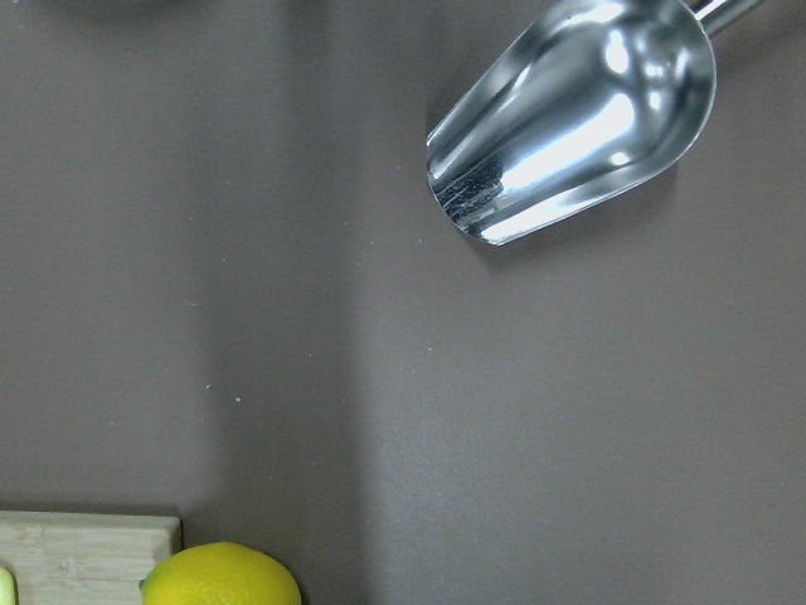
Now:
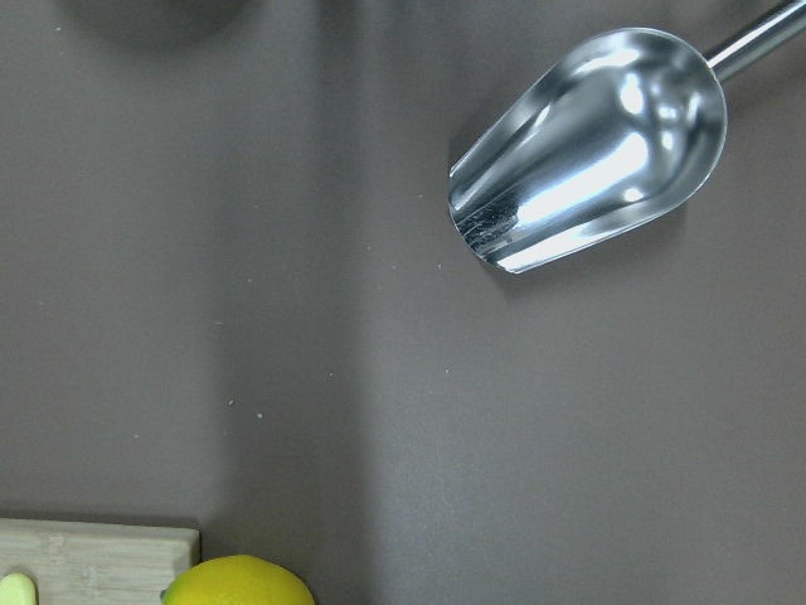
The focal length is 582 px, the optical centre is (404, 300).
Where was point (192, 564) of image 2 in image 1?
[172, 552]
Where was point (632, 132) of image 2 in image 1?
[618, 93]
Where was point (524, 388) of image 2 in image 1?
[511, 365]
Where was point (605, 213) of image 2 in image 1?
[591, 179]
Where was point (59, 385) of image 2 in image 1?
[32, 372]
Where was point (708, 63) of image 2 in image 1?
[696, 16]
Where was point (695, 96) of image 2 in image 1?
[683, 52]
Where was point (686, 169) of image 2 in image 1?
[675, 130]
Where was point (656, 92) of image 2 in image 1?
[642, 49]
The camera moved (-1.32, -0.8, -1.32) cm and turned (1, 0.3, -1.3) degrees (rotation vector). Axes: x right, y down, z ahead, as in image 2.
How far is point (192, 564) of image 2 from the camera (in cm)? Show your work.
Match in image 1: (172, 552)
Lens distortion: small
Without the rotation = (172, 552) rotated by (-1, -0.3, 1.3) degrees = (161, 559)
Parallax in x = 161 - 192 = -31 px
Pixels from centre = 161 - 404 = -243 px
Depth = (focal length * move right - pixels from centre * move ahead) / parallax = (582 * (-1.32) - (-243) * (-1.32)) / (-31) = (-768.24 - 320.76) / (-31) = -1089 / (-31) = 35.1 cm
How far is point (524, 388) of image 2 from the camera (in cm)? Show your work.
Match in image 1: (511, 365)
Lens distortion: small
Without the rotation = (511, 365) rotated by (-1, -0.3, 1.3) degrees = (506, 378)
Parallax in x = 506 - 524 = -18 px
Pixels from centre = 506 - 404 = 102 px
Depth = (focal length * move right - pixels from centre * move ahead) / parallax = (582 * (-1.32) - 102 * (-1.32)) / (-18) = (-768.24 - (-134.64)) / (-18) = -633.6 / (-18) = 35.2 cm
